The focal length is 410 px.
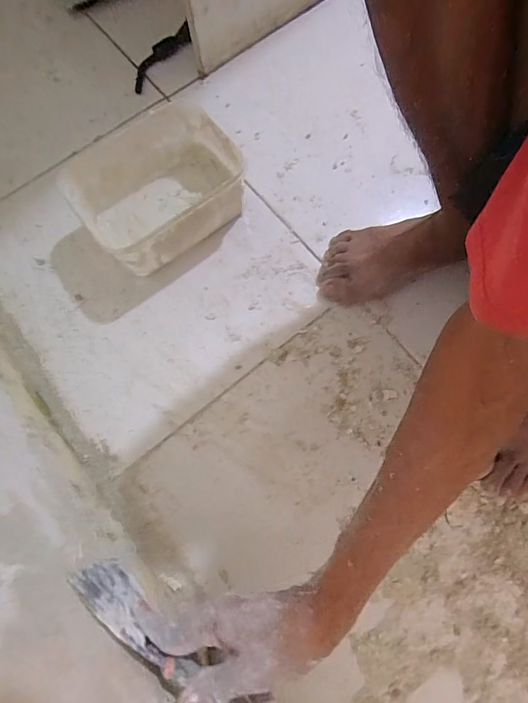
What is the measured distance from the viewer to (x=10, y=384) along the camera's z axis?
18.09 inches

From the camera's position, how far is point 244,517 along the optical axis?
1.533 ft

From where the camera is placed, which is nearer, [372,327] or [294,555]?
[294,555]

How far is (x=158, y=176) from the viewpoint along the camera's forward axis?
22.70 inches

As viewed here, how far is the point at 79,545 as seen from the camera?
1.164ft

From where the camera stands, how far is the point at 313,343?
51.3 cm

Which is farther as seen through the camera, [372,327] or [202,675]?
[372,327]

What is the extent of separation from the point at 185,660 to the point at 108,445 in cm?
23.8

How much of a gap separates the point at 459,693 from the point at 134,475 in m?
0.400

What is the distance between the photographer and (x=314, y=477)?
0.474 m

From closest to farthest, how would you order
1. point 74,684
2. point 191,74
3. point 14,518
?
point 74,684
point 14,518
point 191,74

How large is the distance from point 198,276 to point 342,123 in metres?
0.322

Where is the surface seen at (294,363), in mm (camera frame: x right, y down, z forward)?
(37, 15, 504)

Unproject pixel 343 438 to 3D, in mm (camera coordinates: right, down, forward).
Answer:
(93, 101, 480)

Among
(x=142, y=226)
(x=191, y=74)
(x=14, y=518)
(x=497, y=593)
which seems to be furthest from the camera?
(x=191, y=74)

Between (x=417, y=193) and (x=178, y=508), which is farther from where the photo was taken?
(x=417, y=193)

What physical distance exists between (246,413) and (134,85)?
0.520 m

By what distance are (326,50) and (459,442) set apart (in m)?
0.655

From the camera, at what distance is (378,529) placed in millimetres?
292

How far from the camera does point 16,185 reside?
59.7cm

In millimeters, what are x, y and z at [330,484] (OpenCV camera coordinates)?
(75, 150, 470)

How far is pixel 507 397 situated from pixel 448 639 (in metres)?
0.298

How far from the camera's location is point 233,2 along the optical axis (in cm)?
56.2
